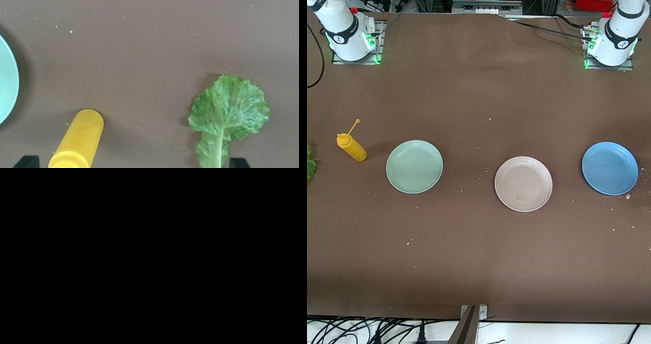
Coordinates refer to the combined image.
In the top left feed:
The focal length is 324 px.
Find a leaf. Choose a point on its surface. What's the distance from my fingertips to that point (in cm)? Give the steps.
Where the fingertips would meet: pixel (137, 165), depth ≈ 16.4 cm
Leaf: pixel (227, 113), depth ≈ 49.1 cm
Forward = object depth - fingertip depth = 49.1 - 16.4 = 32.7 cm
Right of the fingertips ≈ 11.6 cm
Down from the fingertips ≈ 4.0 cm
Straight-line distance = √(forward² + right² + down²) = √(32.7² + 11.6² + 4.0²) = 34.9 cm
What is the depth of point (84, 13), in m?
0.476
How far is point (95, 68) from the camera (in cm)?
49.4
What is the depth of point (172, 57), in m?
0.493
